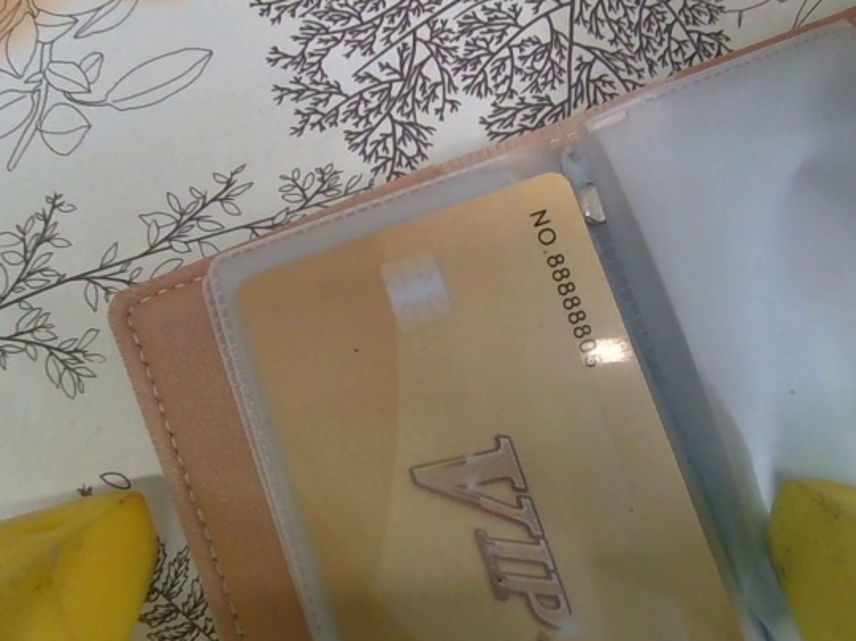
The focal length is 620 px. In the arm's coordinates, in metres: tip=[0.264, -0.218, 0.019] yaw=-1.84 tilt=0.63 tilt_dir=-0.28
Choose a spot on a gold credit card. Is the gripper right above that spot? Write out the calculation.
Gold credit card: at (474, 433)
Going straight down, the gripper lands at: (460, 517)
Offset right in the image ≈ 0.002 m
Offset up in the image ≈ 0.012 m
Image right, in the arm's axes = (cos(yaw), sin(yaw)) = (cos(-1.84), sin(-1.84)) = (-0.266, -0.964)
Image up, in the arm's axes = (-sin(yaw), cos(yaw)) = (0.964, -0.266)
Move = offset right × image right + offset up × image up = 0.002 × (-0.266, -0.964) + 0.012 × (0.964, -0.266) = (0.011, -0.005) m
Goal = tip + move = (0.264, -0.218) + (0.011, -0.005) = (0.275, -0.223) m
Length of the move = √(0.011² + (-0.005)²) = 0.012 m
Lined up (within 0.02 m)? 0.012 < 0.02, so yes
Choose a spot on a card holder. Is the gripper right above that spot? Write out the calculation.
Card holder: at (175, 387)
Going straight down, the gripper lands at: (460, 517)
Offset right in the image ≈ -0.046 m
Offset up in the image ≈ 0.020 m
Image right, in the arm's axes = (cos(yaw), sin(yaw)) = (cos(-1.84), sin(-1.84)) = (-0.266, -0.964)
Image up, in the arm's axes = (-sin(yaw), cos(yaw)) = (0.964, -0.266)
Move = offset right × image right + offset up × image up = -0.046 × (-0.266, -0.964) + 0.020 × (0.964, -0.266) = (0.032, 0.039) m
Goal = tip + move = (0.264, -0.218) + (0.032, 0.039) = (0.296, -0.179) m
Length of the move = √(0.032² + 0.039²) = 0.050 m
Lined up (within 0.02 m)? 0.050 ≥ 0.02, so no
